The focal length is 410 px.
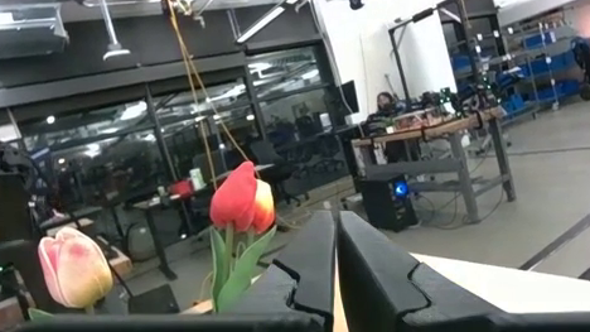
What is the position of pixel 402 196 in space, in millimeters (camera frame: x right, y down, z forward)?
(961, 268, 3622)

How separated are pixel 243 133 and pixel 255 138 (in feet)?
0.52

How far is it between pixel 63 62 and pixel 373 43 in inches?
137.07

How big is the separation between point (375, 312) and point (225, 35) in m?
5.16

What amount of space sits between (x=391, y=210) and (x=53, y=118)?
350.2 centimetres

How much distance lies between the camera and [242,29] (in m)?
4.97

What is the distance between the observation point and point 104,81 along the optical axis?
429.6cm

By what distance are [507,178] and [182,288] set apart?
10.006ft

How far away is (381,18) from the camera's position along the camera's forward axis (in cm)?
508.6

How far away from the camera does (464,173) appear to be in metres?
3.33

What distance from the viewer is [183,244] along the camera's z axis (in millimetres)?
4715

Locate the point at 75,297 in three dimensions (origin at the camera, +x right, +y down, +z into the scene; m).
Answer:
(-0.133, 0.079, 0.249)

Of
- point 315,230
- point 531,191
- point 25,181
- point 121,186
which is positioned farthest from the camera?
point 121,186

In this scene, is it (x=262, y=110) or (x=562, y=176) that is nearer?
(x=562, y=176)

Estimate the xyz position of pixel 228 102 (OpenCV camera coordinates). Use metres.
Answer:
(-0.786, -0.754, 4.904)

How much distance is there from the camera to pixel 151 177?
457.1cm

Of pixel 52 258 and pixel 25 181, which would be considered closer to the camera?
pixel 52 258

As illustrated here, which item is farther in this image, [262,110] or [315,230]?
[262,110]

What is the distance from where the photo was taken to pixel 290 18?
5.16 m

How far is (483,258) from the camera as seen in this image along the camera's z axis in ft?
8.77

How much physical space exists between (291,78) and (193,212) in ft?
6.74

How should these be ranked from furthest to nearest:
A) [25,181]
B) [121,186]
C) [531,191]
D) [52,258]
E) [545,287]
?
[121,186]
[531,191]
[25,181]
[545,287]
[52,258]

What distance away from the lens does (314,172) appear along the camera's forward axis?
529.5 cm
